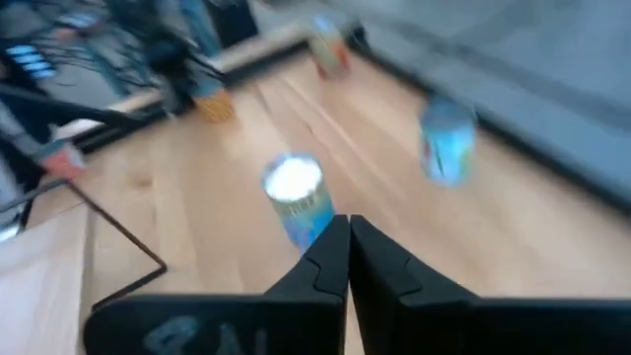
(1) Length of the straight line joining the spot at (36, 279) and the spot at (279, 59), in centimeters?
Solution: 57.6
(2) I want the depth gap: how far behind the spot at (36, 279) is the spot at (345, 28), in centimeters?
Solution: 43.9
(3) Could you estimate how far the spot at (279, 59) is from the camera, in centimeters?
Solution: 70.0
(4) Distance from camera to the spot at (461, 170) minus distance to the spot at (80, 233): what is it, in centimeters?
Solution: 10.9
